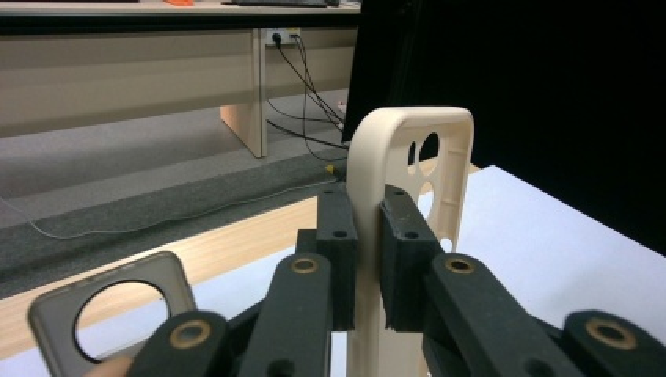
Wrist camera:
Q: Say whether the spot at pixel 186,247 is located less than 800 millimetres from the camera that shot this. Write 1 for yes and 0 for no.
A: 1
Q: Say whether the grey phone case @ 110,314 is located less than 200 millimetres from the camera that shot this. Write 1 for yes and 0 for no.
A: 0
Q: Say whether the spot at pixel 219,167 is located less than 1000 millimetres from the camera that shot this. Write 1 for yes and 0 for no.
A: 0
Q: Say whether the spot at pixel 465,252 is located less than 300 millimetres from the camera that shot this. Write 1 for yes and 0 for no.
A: 0
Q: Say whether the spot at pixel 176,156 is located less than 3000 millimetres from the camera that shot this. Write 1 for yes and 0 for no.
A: 1
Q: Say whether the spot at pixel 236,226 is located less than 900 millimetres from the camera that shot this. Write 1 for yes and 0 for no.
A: 1
